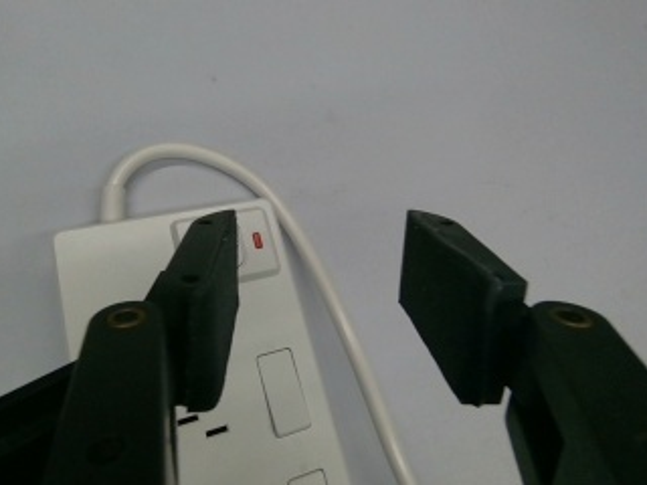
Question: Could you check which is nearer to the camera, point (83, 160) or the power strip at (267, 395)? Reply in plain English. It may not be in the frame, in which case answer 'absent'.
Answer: The power strip at (267, 395) sits closer.

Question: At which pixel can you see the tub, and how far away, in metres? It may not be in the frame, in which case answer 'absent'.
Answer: absent

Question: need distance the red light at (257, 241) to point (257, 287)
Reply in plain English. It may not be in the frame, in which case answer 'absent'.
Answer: The distance is about 0.018 meters.

